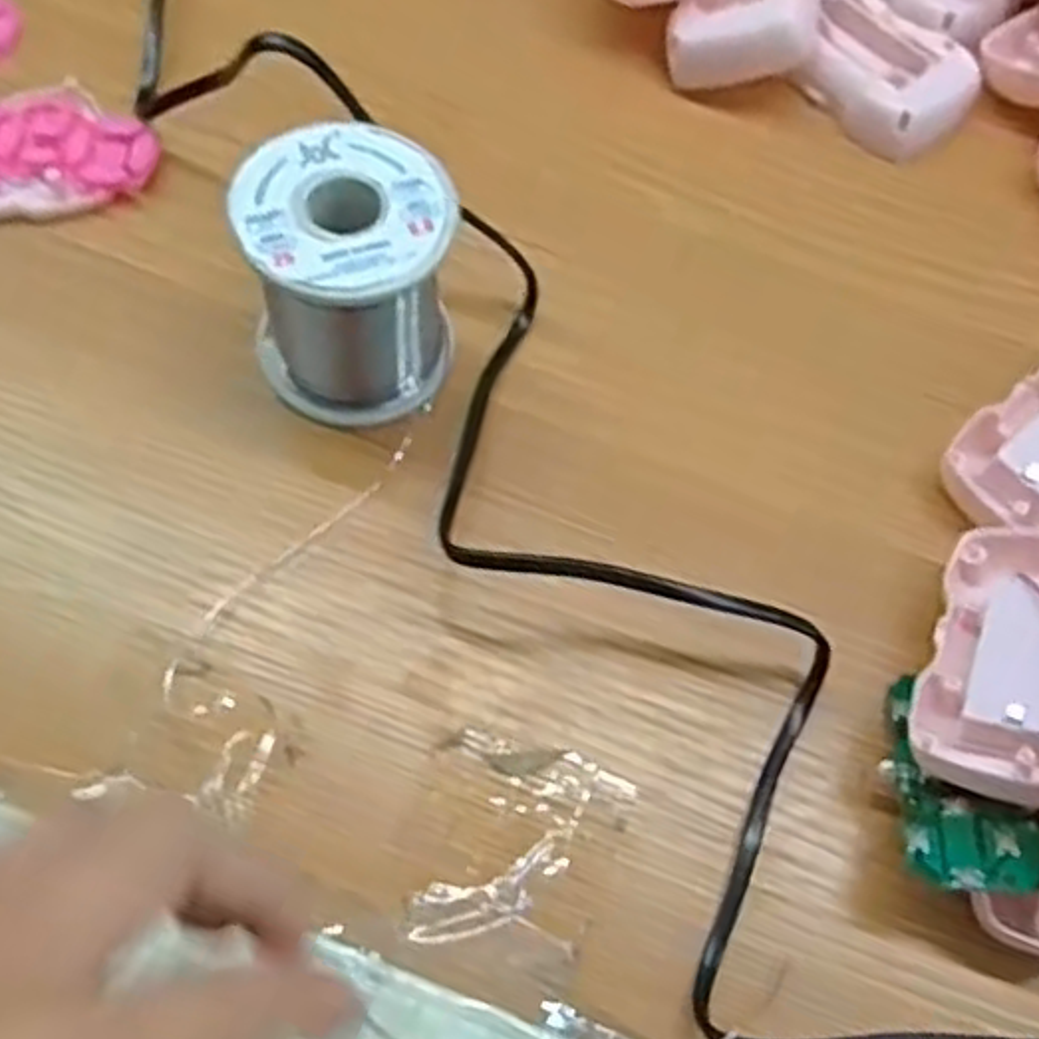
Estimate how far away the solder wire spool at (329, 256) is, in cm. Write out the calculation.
Endpoints: (348, 120), (348, 429)
Actual span ≈ 9.4 cm
Apparent span = 429 - 120 = 309 px
Focal length ≈ 1150 px
Depth = focal length · actual span / apparent span = 1150 · 9.4 / 309 = 35.0 cm
